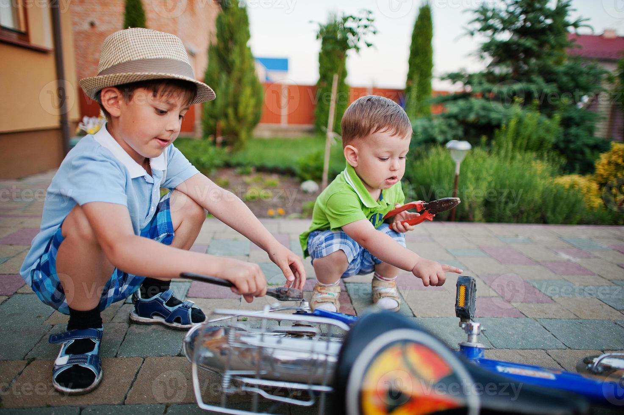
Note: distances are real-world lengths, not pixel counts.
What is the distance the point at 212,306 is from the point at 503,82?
20.7 ft

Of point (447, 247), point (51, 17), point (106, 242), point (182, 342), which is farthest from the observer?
point (51, 17)

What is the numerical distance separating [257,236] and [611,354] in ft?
4.17

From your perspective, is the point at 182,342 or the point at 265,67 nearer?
the point at 182,342

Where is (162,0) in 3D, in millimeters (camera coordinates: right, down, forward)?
(-3773, -5221, 10219)

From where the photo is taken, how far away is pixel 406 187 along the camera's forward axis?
187 inches

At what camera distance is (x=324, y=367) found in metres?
1.10

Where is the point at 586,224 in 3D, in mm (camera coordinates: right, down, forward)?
(2925, 178, 4316)

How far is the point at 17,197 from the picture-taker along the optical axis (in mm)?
3986

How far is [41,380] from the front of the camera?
4.59 feet

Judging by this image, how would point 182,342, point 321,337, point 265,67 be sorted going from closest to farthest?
point 321,337 → point 182,342 → point 265,67

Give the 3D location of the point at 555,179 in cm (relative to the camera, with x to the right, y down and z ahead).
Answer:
(297, -34, 494)

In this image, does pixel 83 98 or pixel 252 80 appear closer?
pixel 252 80

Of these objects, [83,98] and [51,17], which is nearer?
[51,17]

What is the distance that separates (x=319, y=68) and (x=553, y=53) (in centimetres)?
654

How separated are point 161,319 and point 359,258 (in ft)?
3.15

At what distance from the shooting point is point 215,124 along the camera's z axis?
7.20m

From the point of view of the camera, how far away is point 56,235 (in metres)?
1.41

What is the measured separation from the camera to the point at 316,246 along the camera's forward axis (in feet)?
6.28

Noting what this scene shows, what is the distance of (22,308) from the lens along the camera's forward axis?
6.23 ft

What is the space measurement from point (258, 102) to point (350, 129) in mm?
7214

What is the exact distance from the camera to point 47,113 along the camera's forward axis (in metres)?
5.38

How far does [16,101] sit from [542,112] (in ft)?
23.8
